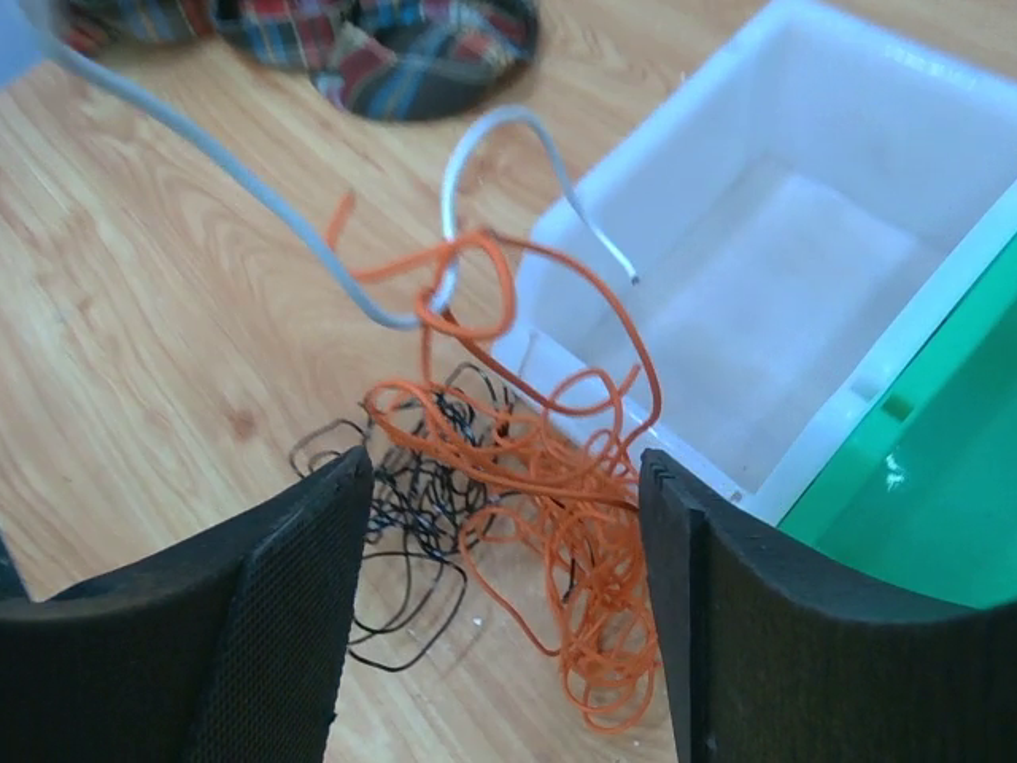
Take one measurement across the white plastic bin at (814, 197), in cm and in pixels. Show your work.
True size ≈ 12.0 cm
Edge pixels: (658, 108), (930, 333)
Apparent size = sqrt((930 - 658)^2 + (333 - 108)^2) = 353 px
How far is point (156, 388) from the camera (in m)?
0.331
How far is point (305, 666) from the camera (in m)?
0.106
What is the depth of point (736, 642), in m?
0.080
